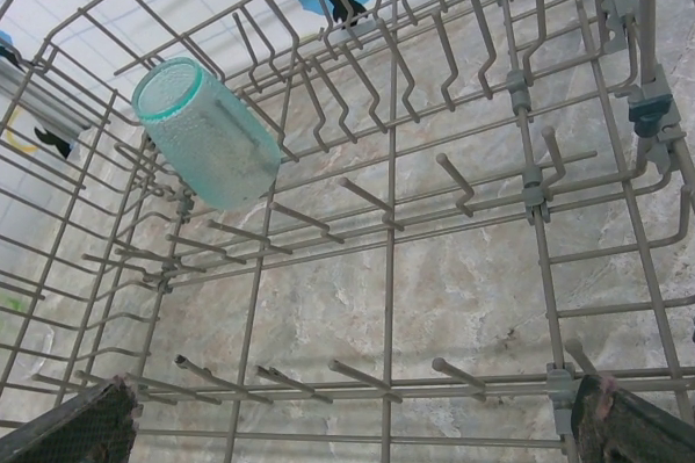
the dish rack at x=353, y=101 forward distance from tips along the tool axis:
14.5in
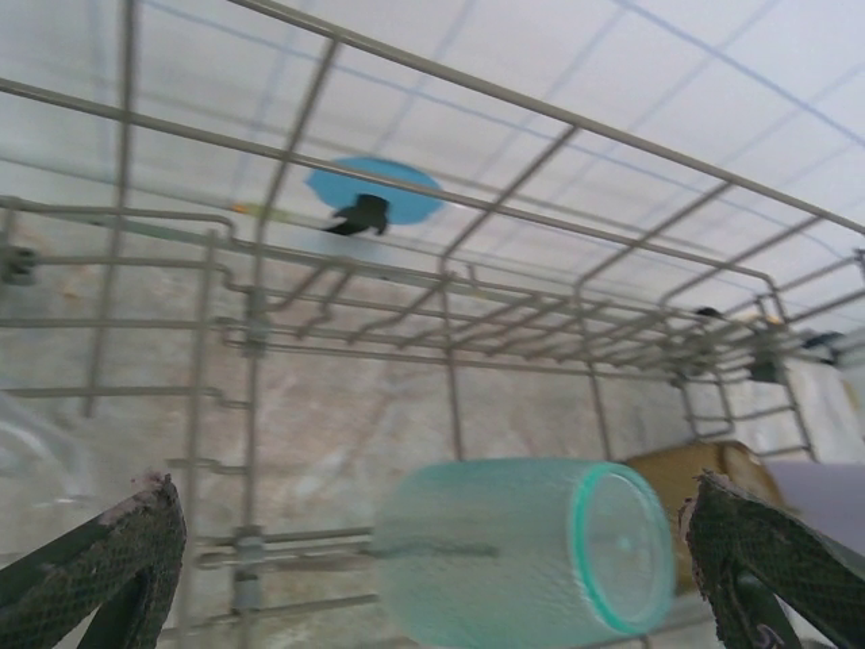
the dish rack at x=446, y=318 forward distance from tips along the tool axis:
9.8in
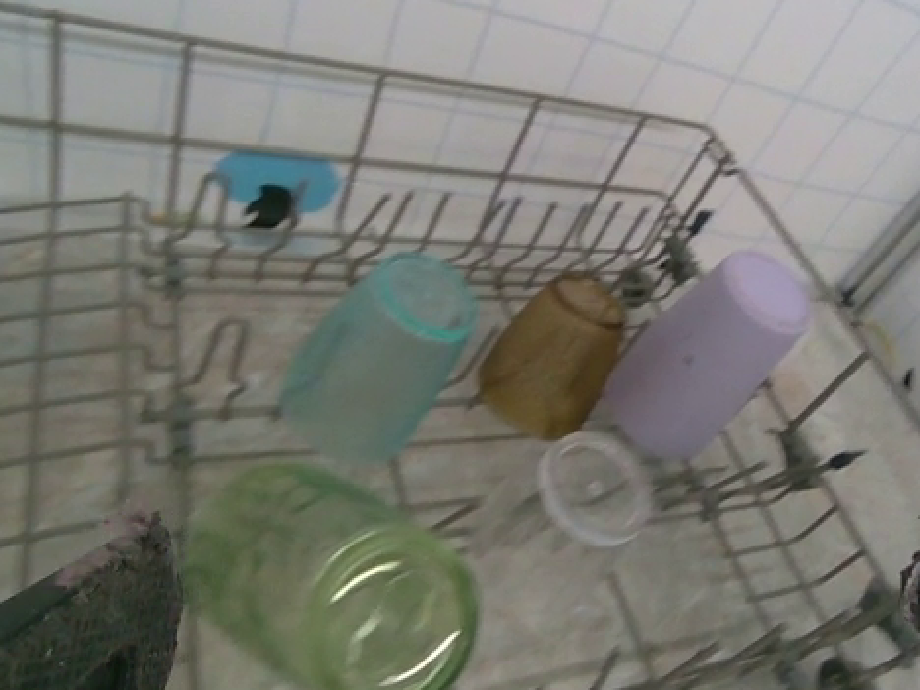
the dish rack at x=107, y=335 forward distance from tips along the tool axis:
12.7in
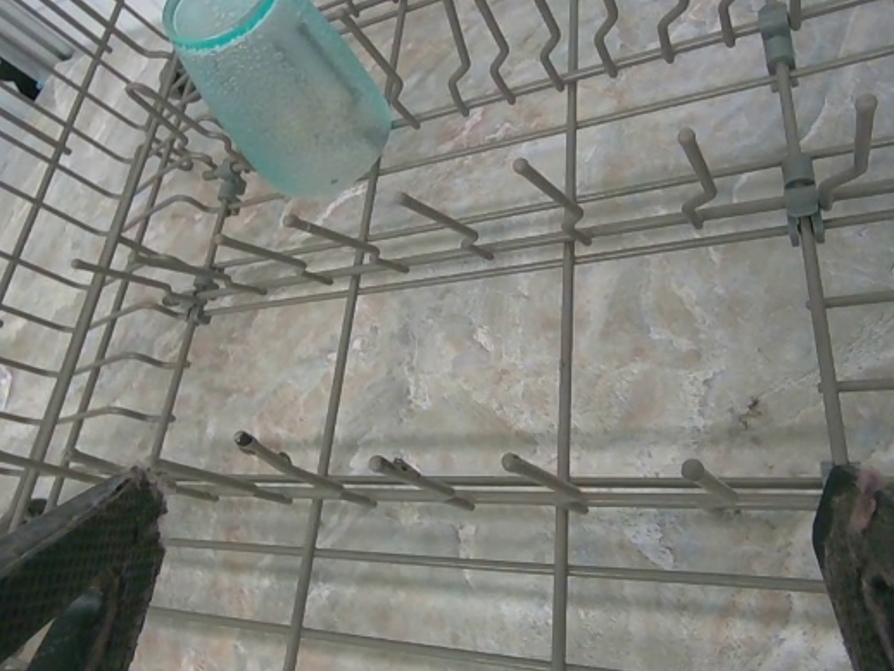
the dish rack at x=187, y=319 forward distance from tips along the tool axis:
11.5in
